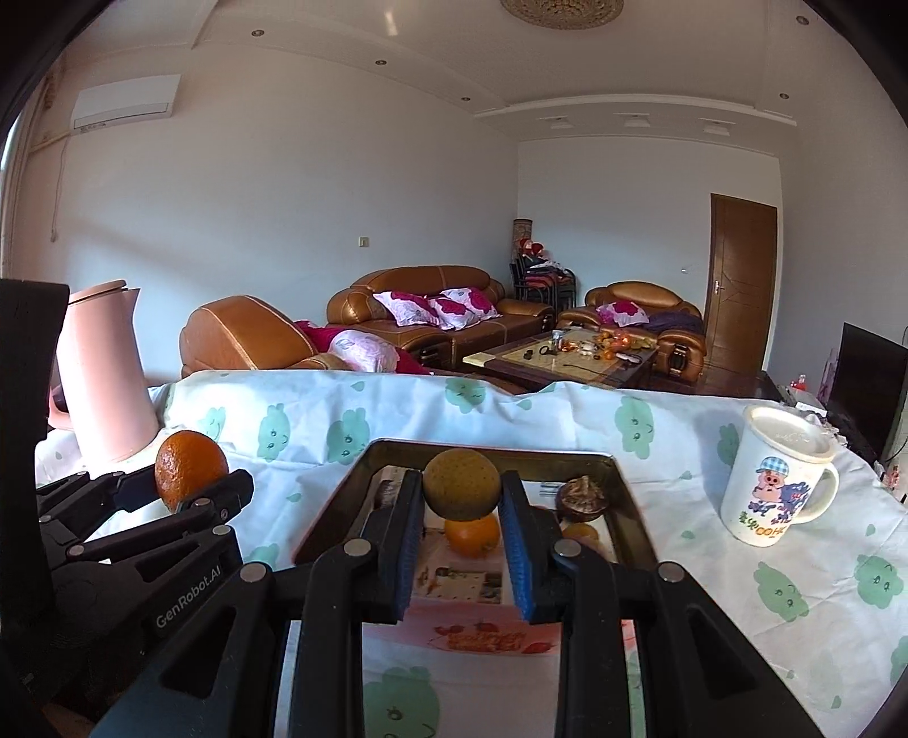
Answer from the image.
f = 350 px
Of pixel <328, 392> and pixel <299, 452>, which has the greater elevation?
pixel <328, 392>
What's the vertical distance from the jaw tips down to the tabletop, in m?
0.105
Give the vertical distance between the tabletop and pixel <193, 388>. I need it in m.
0.046
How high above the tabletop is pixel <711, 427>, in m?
0.043
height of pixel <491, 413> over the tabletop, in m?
0.045
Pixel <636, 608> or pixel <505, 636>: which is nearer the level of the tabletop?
pixel <505, 636>
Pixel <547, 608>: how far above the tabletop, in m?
0.124
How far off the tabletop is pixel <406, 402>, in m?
0.044
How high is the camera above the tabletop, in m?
0.190
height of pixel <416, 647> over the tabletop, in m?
0.000
